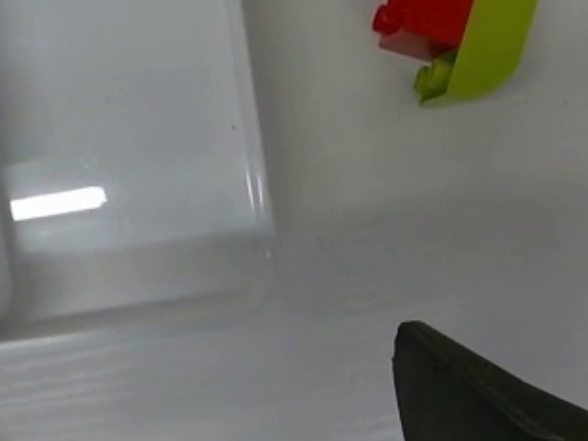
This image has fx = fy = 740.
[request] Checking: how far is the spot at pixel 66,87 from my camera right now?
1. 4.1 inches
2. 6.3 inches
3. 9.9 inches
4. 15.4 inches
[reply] 3
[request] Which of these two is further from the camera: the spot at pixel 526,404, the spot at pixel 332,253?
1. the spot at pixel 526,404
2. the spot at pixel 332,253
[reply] 2
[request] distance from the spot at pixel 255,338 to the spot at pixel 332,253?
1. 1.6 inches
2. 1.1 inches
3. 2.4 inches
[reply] 1
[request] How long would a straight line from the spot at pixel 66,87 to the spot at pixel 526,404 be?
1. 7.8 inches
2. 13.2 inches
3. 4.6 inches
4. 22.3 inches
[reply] 1
